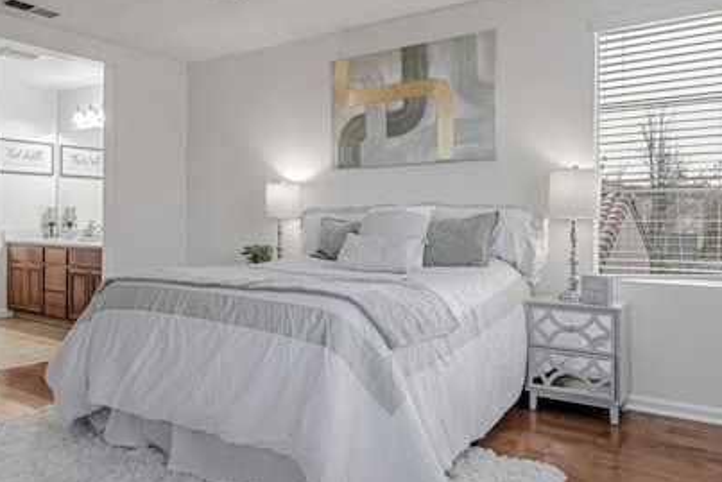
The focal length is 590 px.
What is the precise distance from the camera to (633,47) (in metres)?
3.57

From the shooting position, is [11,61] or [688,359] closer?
[688,359]

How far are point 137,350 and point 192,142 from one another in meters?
3.30

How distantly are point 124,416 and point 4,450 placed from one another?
21.4 inches

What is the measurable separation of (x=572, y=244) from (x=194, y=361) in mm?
2353

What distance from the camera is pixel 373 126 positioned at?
4367mm

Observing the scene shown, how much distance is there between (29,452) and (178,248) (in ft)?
9.88

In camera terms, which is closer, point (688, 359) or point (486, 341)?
point (486, 341)

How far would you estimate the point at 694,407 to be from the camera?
340cm

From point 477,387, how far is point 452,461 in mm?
390

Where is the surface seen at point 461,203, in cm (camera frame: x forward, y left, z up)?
(404, -66, 26)

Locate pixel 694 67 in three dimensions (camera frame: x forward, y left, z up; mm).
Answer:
(3421, -1834, 971)

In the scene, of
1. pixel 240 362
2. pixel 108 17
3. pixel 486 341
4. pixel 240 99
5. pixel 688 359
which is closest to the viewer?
pixel 240 362

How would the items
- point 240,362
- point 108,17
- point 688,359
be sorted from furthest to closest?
point 108,17 > point 688,359 > point 240,362

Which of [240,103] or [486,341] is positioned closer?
[486,341]

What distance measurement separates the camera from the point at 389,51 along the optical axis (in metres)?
4.27

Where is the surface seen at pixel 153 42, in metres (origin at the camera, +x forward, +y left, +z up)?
(4.69, 1.73, 1.65)

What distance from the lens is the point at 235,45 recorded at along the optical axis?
4.86 meters

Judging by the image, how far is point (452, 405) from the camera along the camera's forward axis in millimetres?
2449

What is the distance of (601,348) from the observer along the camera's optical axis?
325cm

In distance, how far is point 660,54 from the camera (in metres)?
3.50

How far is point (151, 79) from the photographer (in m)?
5.07

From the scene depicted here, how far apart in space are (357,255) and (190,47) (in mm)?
2688
